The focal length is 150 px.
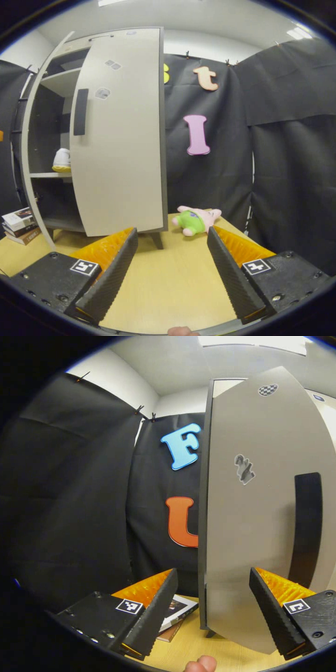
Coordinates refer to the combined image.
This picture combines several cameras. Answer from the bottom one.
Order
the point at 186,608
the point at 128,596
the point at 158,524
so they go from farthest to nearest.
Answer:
the point at 158,524 > the point at 186,608 > the point at 128,596

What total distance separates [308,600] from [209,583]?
289 millimetres

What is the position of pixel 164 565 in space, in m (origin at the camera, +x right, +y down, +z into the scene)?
(-0.043, 0.401, 0.806)

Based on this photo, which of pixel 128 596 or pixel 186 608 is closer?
pixel 128 596

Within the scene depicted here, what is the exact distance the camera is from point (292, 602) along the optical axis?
4.9cm

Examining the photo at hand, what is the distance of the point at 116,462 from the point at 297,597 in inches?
36.64

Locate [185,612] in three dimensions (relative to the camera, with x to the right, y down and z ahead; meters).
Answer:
(0.020, 0.469, 0.432)

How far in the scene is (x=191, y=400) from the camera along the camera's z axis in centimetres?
136.0

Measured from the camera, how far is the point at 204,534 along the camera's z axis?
1.027 feet

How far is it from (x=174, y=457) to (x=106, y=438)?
0.454 m

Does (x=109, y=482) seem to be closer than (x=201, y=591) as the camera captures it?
No

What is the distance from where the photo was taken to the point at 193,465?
0.855m

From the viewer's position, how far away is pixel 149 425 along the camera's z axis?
39.45 inches

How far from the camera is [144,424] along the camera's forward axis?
1.002 metres

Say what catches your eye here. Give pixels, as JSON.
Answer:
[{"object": "black vertical bar handle", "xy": [305, 527]}, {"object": "pale wooden tabletop", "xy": [182, 649]}]

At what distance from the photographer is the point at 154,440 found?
96.7cm

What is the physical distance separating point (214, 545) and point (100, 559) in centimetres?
66.5

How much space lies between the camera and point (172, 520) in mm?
825
